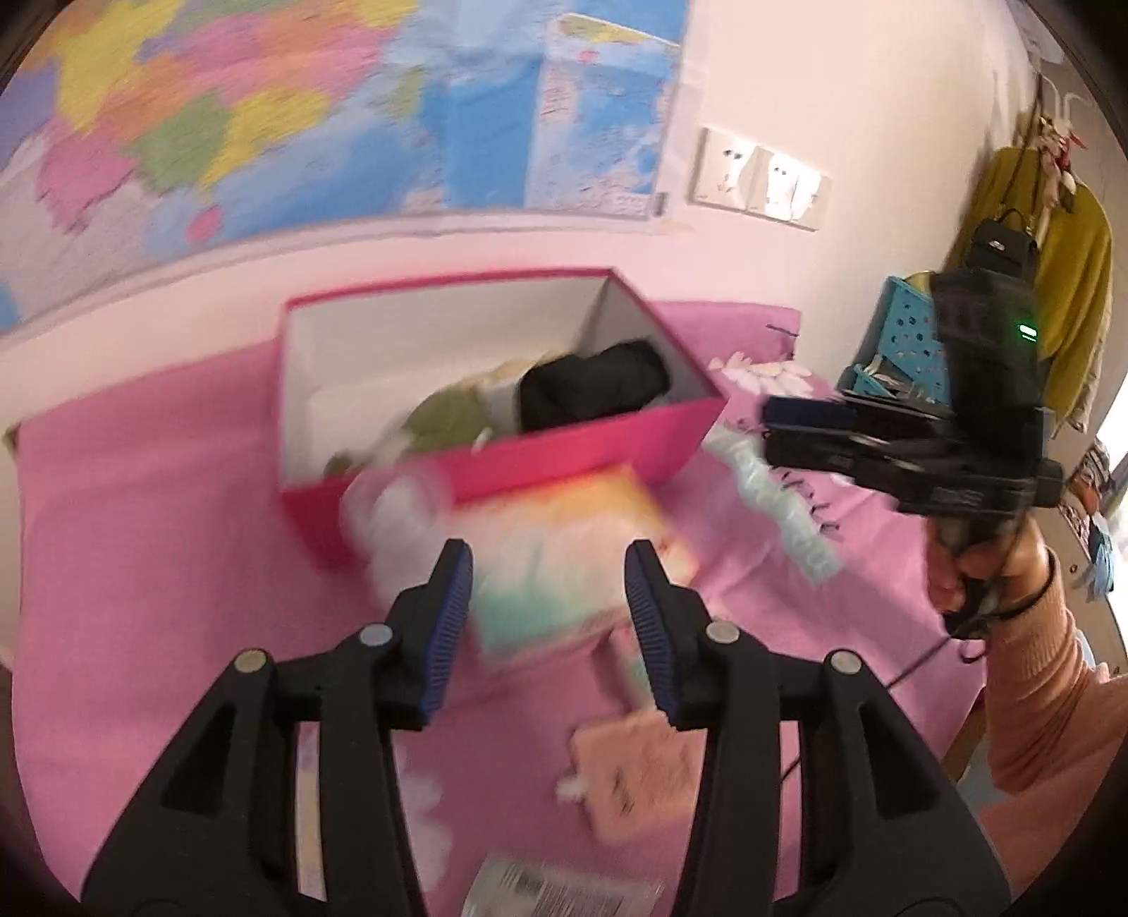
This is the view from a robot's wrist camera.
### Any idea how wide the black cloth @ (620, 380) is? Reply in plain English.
That'd be about 1.4 inches.

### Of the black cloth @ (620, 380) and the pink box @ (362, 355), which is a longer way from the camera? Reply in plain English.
The pink box sits farther back.

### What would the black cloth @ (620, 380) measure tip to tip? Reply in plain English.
Roughly 3.7 inches at its longest.

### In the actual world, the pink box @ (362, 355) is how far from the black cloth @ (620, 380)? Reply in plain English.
It's about 8.5 inches.

